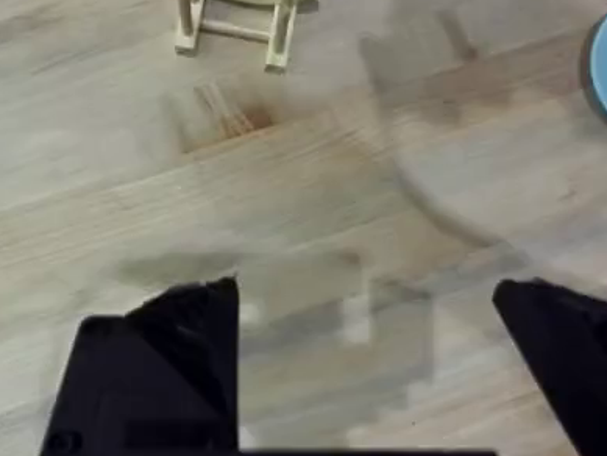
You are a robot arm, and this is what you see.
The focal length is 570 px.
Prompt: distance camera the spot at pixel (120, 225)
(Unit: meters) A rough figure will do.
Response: 0.40 meters

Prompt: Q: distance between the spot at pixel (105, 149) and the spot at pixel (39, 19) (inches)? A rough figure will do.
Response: 4 inches

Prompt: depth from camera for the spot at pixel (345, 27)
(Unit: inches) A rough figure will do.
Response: 18 inches

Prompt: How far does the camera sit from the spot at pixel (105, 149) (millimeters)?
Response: 409 millimeters

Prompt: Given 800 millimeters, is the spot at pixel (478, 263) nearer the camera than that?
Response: Yes

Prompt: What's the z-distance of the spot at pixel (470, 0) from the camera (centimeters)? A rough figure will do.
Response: 46 centimeters

